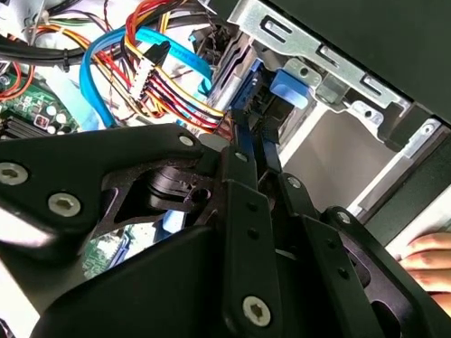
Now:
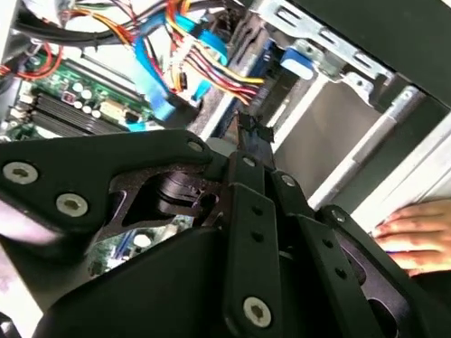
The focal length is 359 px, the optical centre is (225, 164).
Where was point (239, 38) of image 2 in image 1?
[226, 59]
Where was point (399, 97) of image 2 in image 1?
[418, 131]
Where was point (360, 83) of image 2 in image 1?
[368, 114]
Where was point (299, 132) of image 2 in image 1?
[298, 164]
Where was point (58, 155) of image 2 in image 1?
on the gripper
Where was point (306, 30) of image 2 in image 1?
[299, 46]
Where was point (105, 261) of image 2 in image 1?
hidden
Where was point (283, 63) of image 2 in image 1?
[273, 89]
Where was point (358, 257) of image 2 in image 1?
on the gripper
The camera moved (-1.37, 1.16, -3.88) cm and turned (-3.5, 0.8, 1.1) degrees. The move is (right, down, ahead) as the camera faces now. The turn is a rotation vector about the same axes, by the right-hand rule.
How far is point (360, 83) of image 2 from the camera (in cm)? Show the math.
In image 1: (368, 114)
Lens distortion: small
With the camera's turn undone = (368, 114) rotated by (3.5, -0.8, -1.1) degrees = (363, 89)
Parallax in y = 89 - 83 = 6 px, too small to triangulate
Depth ~ 19.8 cm
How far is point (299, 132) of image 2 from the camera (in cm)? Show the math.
In image 1: (298, 164)
Lens distortion: small
With the camera's turn undone = (298, 164) rotated by (3.5, -0.8, -1.1) degrees = (293, 141)
Parallax in y = 141 - 132 = 9 px, too small to triangulate
Depth ~ 34.3 cm
